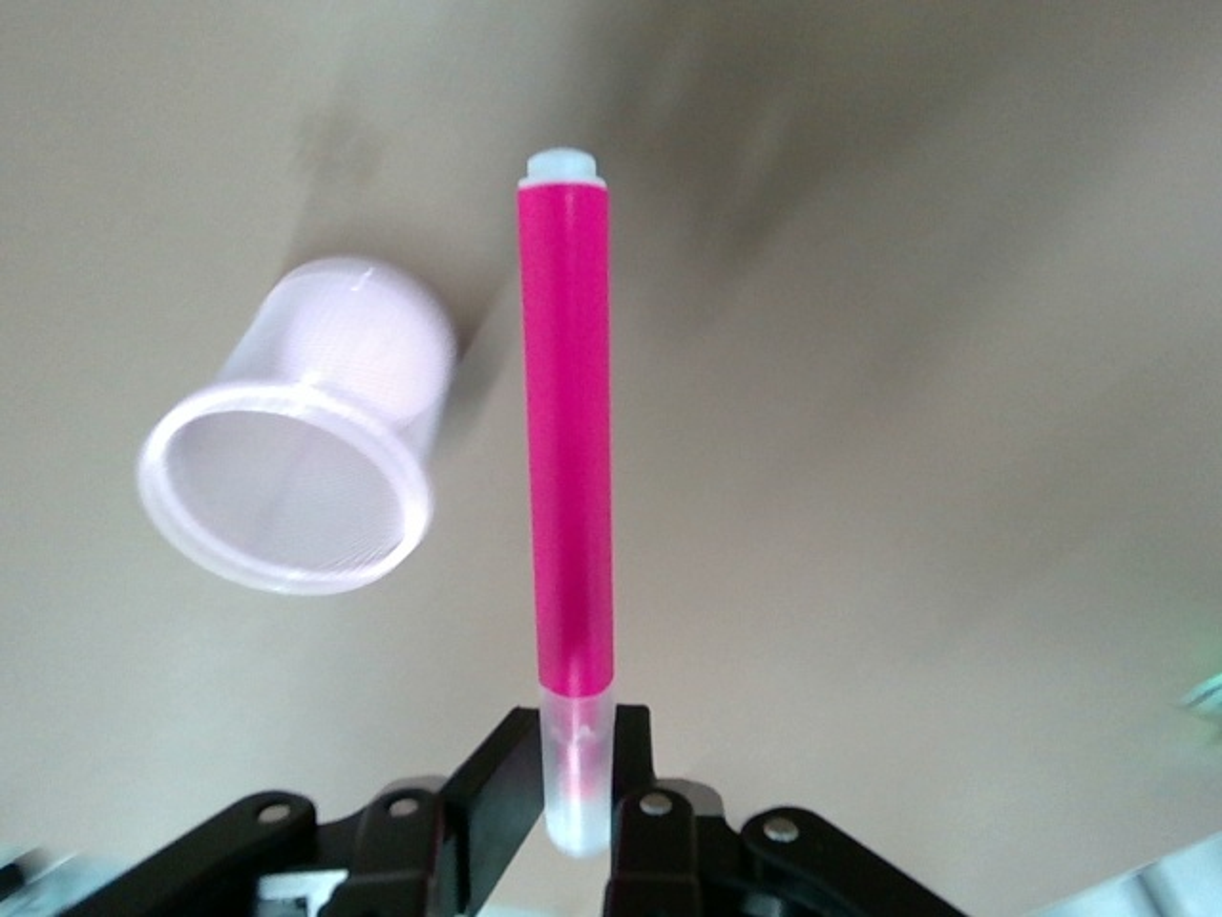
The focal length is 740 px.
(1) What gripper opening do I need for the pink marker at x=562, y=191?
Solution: 1.4cm.
